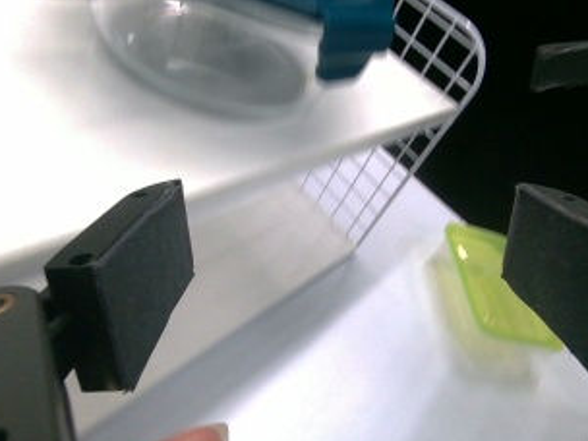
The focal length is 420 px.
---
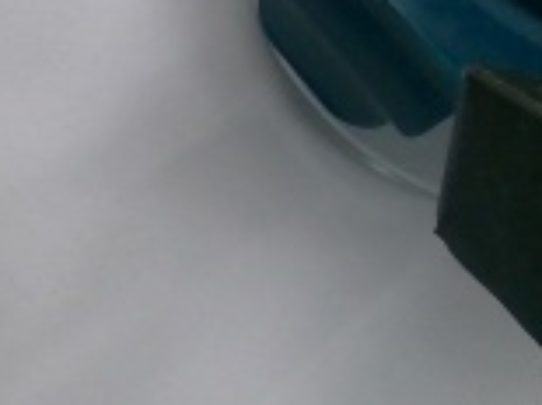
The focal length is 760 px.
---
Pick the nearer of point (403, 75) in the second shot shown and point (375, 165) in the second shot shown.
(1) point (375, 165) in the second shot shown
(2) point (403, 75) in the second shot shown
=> 2
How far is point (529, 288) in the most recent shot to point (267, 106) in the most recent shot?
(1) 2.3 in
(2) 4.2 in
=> 2
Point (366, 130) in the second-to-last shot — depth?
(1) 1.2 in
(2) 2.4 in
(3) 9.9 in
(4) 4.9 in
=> 3
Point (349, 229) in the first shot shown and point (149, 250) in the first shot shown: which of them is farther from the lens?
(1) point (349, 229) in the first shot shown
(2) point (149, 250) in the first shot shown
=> 1
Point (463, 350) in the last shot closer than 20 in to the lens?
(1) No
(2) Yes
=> 2
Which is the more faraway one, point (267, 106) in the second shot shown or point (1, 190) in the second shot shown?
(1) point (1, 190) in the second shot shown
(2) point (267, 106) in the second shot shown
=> 2
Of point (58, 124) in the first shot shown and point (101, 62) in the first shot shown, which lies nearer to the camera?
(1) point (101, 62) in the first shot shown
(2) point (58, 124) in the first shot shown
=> 2
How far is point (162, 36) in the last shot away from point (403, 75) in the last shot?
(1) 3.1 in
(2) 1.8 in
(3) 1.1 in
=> 1
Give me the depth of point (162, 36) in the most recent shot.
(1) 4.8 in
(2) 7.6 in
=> 2
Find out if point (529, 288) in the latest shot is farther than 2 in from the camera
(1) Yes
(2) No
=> 1
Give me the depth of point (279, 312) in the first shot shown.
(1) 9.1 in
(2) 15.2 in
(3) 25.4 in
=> 2
